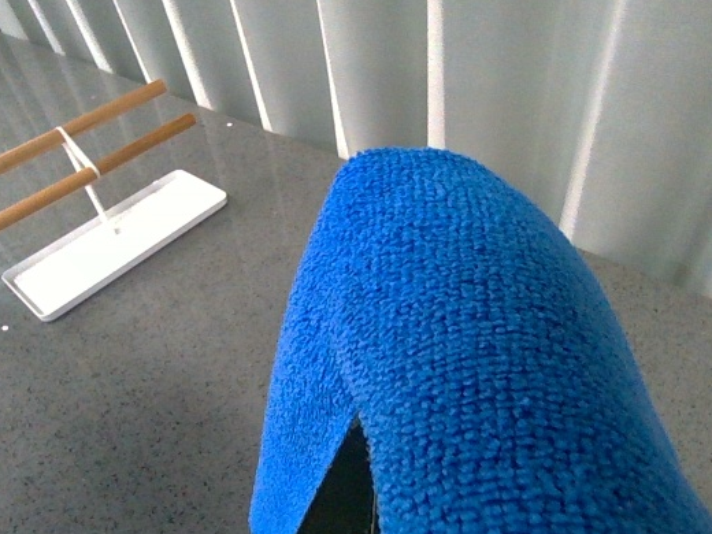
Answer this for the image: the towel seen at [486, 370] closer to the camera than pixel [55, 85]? yes
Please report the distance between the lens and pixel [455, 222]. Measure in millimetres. 89
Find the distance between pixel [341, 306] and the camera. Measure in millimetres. 90
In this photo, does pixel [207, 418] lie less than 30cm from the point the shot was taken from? no
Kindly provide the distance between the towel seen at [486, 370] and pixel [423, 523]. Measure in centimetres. 2.0
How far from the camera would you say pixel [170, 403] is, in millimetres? 453
